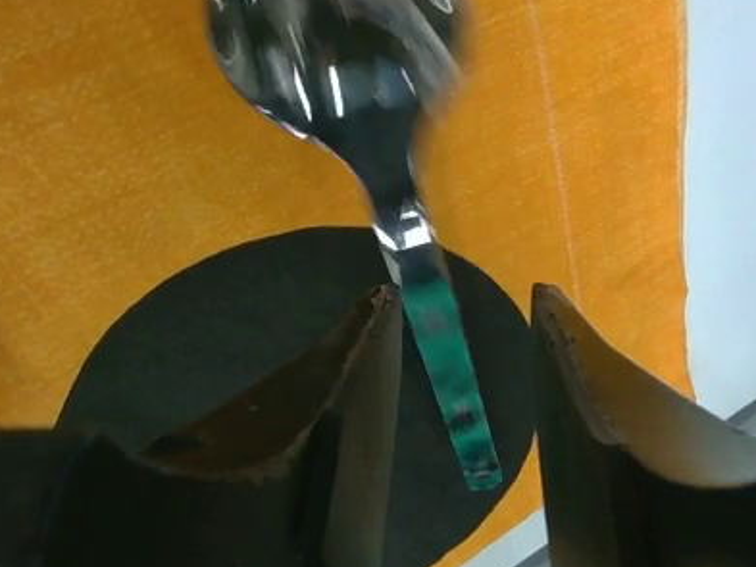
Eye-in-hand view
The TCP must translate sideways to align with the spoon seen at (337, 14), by 1.9 centimeters left.
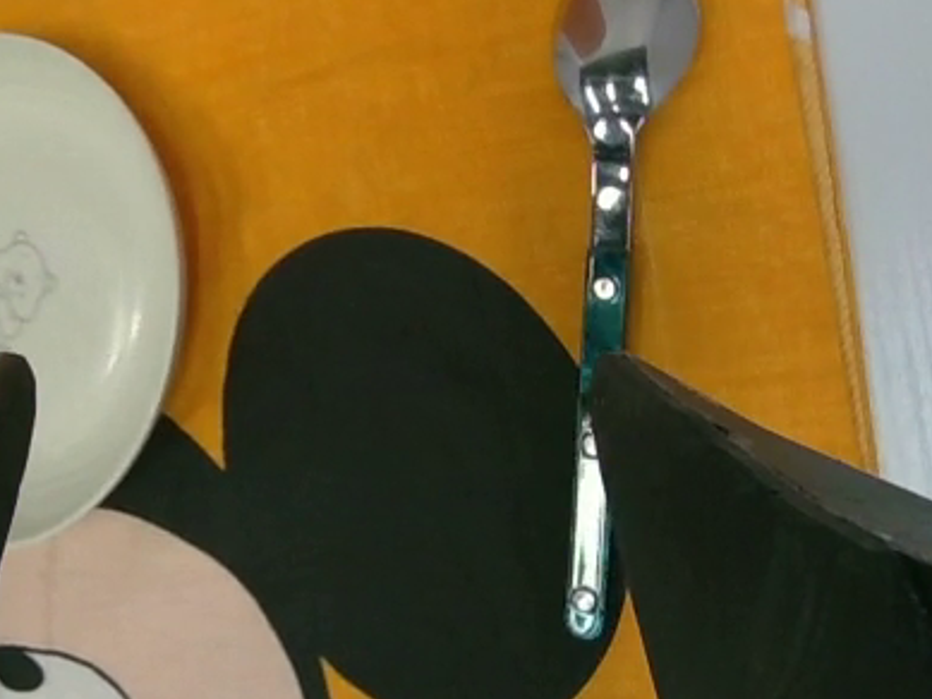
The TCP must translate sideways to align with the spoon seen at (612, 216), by 8.6 centimeters right.
